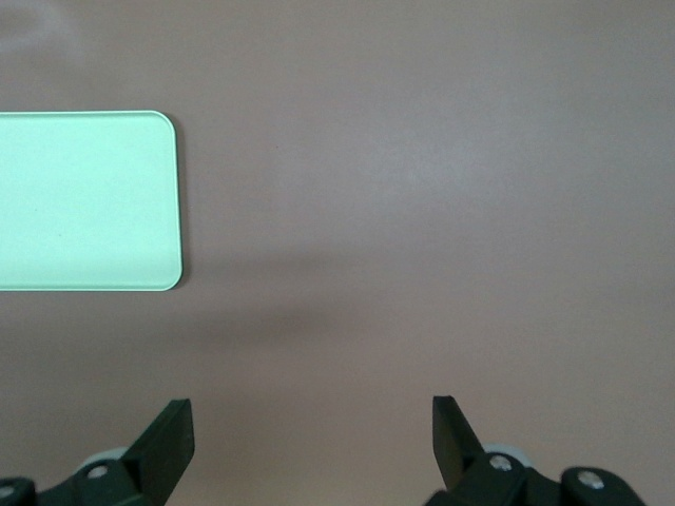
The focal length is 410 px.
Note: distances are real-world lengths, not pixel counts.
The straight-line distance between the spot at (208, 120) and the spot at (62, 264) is 31.7 cm.
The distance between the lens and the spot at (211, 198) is 60.7 cm.
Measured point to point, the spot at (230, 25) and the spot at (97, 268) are 41.2 cm apart.
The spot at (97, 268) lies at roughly 62.3 cm from the camera.
